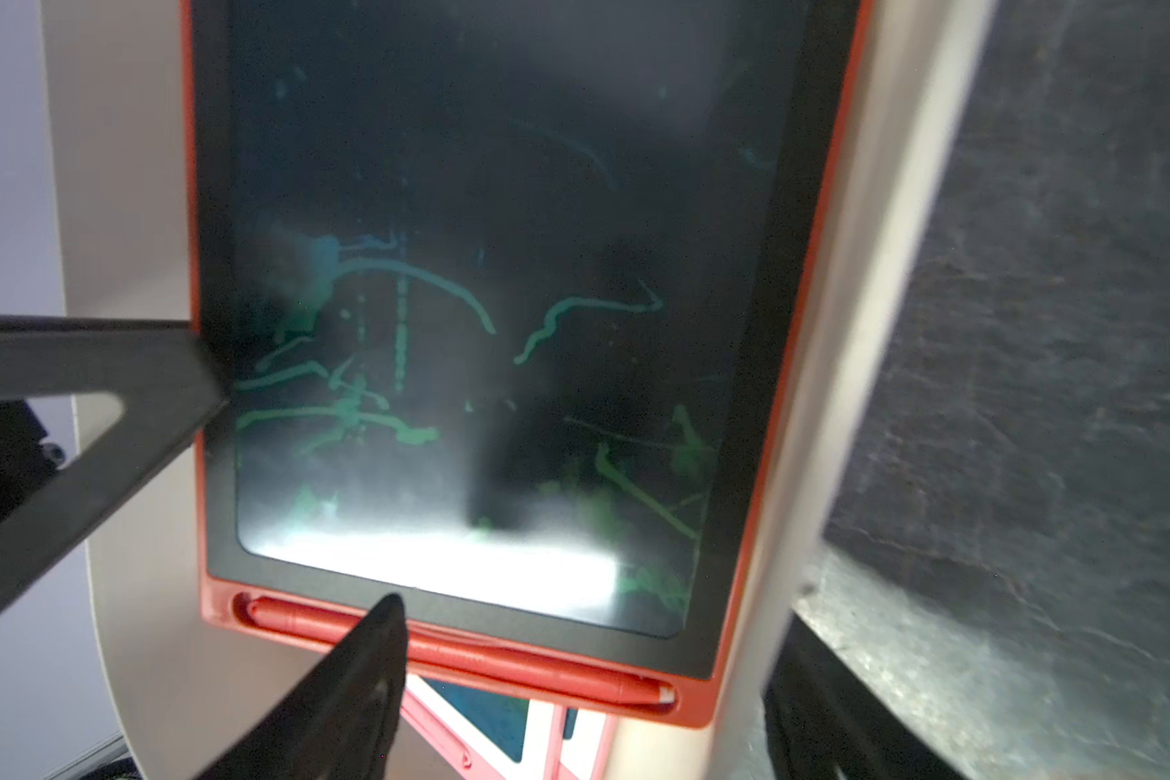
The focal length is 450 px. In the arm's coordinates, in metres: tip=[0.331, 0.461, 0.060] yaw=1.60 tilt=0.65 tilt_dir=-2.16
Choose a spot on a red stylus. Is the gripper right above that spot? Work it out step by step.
Red stylus: at (541, 664)
Going straight down, the gripper lands at: (584, 618)
Gap right in the picture ≈ -0.009 m
Gap up in the picture ≈ -0.012 m
Picture right, in the arm's axes = (cos(yaw), sin(yaw)) = (cos(1.60), sin(1.60)) = (-0.029, 1.000)
Picture up, in the arm's axes = (-sin(yaw), cos(yaw)) = (-1.000, -0.029)
Move = gap right · picture right + gap up · picture up = -0.009 · (-0.029, 1.000) + (-0.012) · (-1.000, -0.029) = (0.012, -0.009) m
Target = tip + move = (0.331, 0.461) + (0.012, -0.009) = (0.343, 0.452) m
Length of the move = √(0.012² + (-0.009)²) = 0.015 m
Lined up (within 0.02 m)? 0.015 < 0.02, so yes
